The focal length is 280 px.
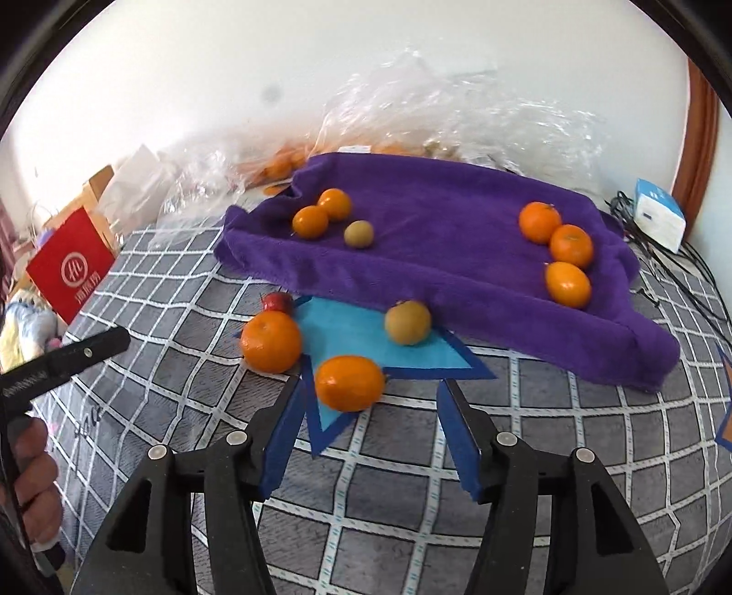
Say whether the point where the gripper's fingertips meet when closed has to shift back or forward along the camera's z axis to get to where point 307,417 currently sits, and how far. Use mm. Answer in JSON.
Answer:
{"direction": "forward", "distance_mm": 19}

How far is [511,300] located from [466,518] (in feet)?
0.392

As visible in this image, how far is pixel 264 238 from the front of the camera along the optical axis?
206mm

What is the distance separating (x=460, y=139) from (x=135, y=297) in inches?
17.73

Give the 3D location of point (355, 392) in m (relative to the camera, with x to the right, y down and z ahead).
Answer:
(-0.008, 0.040, 0.138)

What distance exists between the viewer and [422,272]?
0.544 ft

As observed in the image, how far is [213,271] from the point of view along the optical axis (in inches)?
9.30

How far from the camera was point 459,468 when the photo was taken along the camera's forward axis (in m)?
0.078

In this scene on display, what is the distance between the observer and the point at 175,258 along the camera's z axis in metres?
0.274

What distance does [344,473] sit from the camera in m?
0.125

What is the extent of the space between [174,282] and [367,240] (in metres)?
0.206

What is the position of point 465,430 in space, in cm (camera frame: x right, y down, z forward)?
(3.0, 3.7, 8.0)

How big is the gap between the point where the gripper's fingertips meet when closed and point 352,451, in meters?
0.037

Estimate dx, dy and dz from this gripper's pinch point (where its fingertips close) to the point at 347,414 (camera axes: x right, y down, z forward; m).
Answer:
(-0.014, 0.020, 0.019)

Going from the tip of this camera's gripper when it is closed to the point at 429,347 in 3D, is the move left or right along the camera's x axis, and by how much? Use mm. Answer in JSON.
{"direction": "right", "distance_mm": 35}

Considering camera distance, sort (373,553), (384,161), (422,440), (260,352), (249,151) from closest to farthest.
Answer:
(373,553), (422,440), (260,352), (384,161), (249,151)

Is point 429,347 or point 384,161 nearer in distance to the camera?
point 429,347

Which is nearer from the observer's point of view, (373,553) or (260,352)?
(373,553)

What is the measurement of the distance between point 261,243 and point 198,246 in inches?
5.43

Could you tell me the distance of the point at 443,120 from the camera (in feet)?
1.091

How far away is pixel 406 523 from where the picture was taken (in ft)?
0.344

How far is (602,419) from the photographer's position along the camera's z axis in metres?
0.120

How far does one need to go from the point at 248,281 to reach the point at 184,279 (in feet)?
0.279

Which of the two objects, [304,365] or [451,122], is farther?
[451,122]

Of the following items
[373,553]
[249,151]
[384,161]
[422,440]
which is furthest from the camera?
[249,151]

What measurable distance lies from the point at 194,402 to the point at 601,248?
34.4cm

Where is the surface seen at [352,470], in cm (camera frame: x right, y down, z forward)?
(-0.9, 7.9, 12.5)
